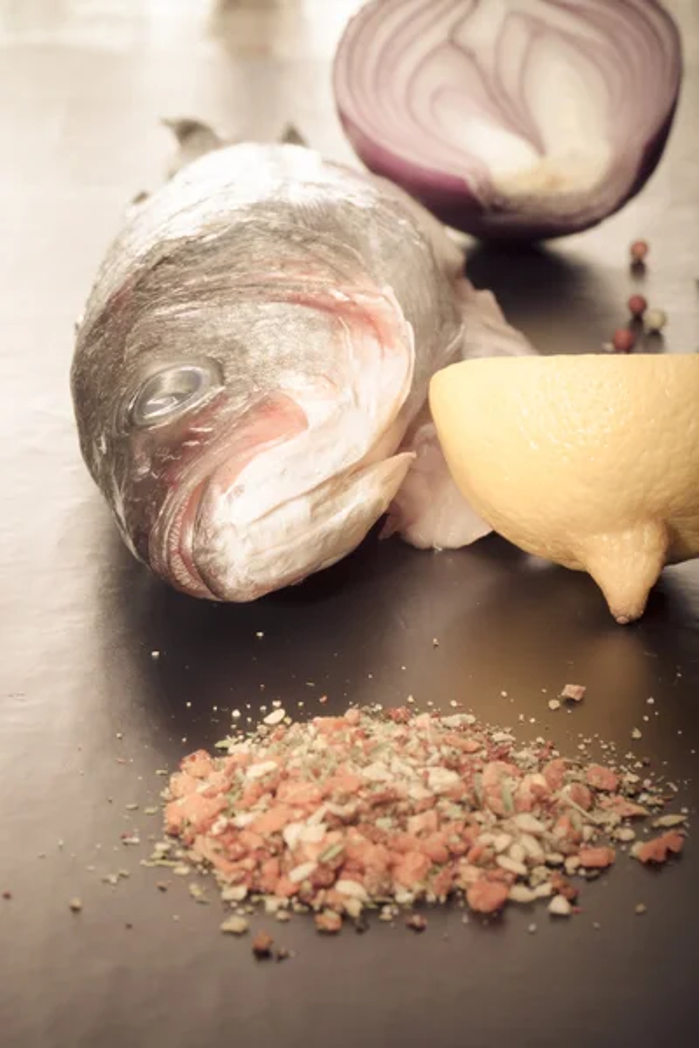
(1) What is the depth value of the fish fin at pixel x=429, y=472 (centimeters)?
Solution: 50.6 cm
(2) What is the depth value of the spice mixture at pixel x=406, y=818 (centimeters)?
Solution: 40.7 cm
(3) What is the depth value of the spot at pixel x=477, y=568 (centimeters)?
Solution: 49.1 cm
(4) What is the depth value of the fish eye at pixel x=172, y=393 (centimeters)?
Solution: 45.8 cm
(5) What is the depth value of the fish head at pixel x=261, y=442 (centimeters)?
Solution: 45.1 cm
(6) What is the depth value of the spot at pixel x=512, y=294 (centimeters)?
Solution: 63.3 cm
